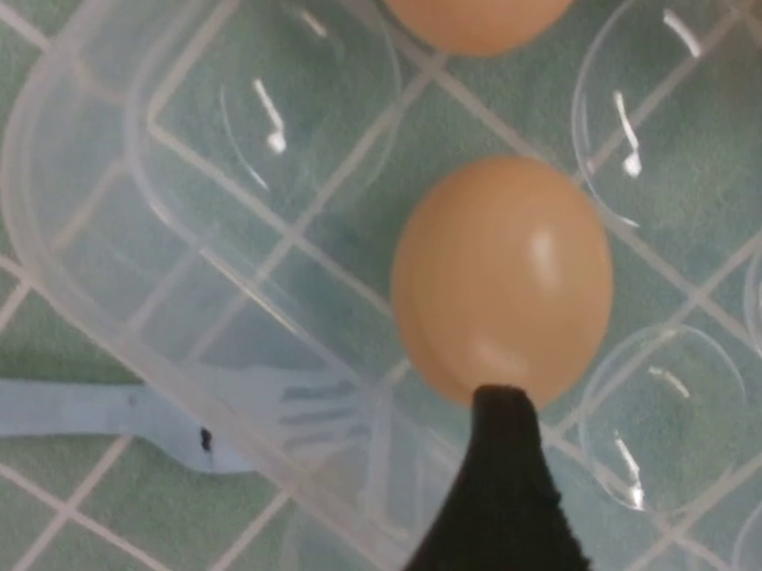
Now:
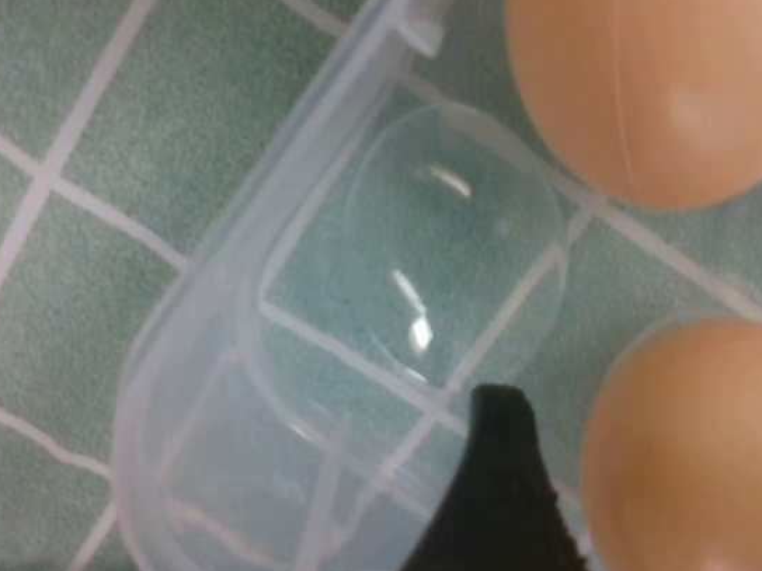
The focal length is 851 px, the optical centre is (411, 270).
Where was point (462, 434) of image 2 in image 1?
[313, 256]
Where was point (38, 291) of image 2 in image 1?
out of view
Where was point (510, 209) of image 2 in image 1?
[364, 65]
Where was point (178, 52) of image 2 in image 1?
out of view
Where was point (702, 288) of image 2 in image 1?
[512, 148]
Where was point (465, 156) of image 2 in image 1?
[330, 15]
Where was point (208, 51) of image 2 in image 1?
out of view
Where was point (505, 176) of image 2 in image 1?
[362, 35]
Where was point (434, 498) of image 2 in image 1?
[286, 312]
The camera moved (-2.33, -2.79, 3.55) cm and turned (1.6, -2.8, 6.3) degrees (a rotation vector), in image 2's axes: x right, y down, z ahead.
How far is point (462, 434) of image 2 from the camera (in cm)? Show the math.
In image 1: (313, 256)
Lens distortion: small
Corrected for the turn = (313, 256) rotated by (-1.6, 2.8, -6.3) degrees = (355, 288)
Disparity in y = 288 - 434 = -146 px
Pixels from centre = 288 - 270 = 18 px
Depth = (focal length × move down - pixels from centre × move ahead) / disparity = (851 × (-2.79) - 18 × 3.55) / (-146) = (-2374.29 - 63.9) / (-146) = -2438.19 / (-146) = 16.7 cm
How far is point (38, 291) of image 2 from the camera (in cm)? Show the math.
In image 1: out of view, so can't triangulate
Depth by eye ≈ 17.0 cm
